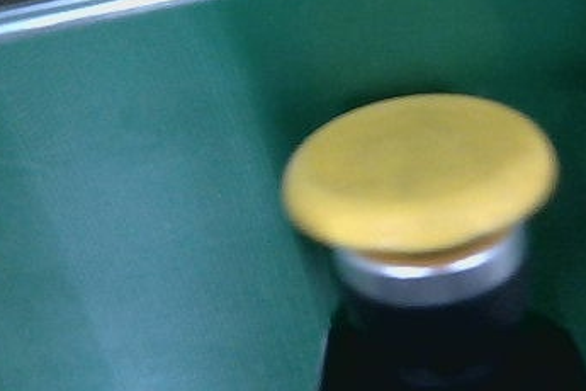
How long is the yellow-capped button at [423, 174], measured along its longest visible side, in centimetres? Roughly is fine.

4 centimetres

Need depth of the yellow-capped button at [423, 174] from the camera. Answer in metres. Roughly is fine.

0.12 metres

